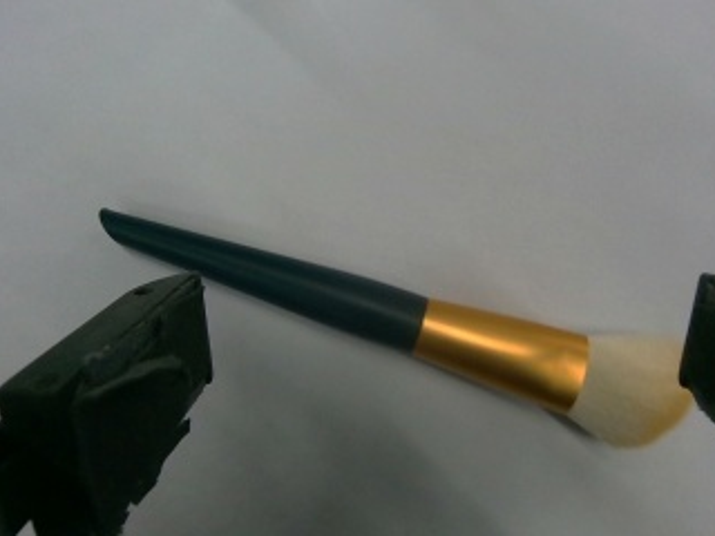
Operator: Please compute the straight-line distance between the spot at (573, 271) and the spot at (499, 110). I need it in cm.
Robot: 5.6 cm
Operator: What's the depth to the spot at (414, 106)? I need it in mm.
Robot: 153 mm
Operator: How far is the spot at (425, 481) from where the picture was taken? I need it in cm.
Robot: 14.1 cm
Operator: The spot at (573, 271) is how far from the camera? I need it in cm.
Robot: 14.5 cm
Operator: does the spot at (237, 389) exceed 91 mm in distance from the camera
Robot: Yes
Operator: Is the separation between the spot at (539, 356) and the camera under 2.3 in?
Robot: No
